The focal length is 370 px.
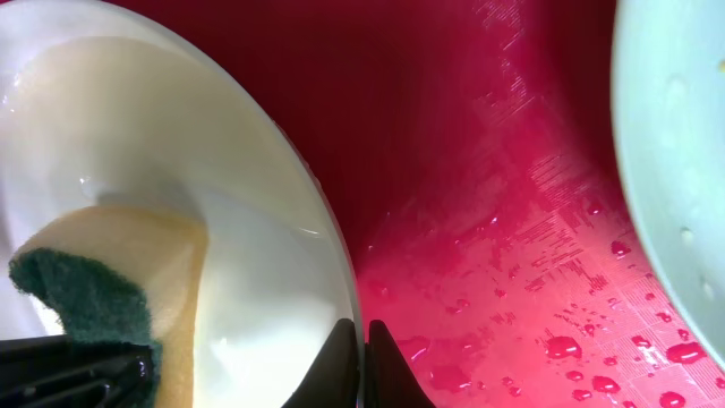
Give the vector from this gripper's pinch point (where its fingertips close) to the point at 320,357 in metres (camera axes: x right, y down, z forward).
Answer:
(-0.007, -0.005, -0.024)

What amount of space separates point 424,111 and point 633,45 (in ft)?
0.140

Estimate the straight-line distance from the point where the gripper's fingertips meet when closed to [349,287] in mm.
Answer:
18

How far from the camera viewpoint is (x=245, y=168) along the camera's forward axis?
0.110 metres

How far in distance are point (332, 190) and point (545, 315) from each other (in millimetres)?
68

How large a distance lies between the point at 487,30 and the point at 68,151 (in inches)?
5.78

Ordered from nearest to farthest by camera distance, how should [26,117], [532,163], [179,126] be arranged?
[532,163] → [179,126] → [26,117]

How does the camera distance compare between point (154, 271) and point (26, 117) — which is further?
point (26, 117)

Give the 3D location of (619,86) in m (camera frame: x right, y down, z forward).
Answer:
(0.044, -0.020, 0.062)

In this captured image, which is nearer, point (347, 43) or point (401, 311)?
point (347, 43)

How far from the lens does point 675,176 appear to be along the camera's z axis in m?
0.073

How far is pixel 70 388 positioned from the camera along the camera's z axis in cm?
10.8

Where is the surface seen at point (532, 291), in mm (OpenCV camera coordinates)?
(46, 24, 97)

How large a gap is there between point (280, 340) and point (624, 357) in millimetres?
100

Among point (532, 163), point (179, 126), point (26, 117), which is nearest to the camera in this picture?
point (532, 163)

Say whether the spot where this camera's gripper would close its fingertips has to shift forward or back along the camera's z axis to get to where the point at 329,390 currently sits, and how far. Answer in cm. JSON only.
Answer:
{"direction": "back", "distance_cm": 3.5}

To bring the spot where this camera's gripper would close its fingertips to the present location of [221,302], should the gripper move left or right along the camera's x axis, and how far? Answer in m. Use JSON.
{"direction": "left", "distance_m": 0.047}

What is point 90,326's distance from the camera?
0.104 meters

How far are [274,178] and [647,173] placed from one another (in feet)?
0.290

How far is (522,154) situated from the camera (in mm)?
88

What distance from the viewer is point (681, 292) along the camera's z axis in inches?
2.67

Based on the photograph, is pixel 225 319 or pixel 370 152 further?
pixel 225 319

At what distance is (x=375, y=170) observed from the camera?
0.101m

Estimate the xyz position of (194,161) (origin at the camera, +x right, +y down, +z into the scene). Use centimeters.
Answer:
(-5.2, -1.3, 11.5)

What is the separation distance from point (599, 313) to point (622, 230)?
23 millimetres

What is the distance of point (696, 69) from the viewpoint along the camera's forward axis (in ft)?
0.226

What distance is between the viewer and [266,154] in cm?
10.6
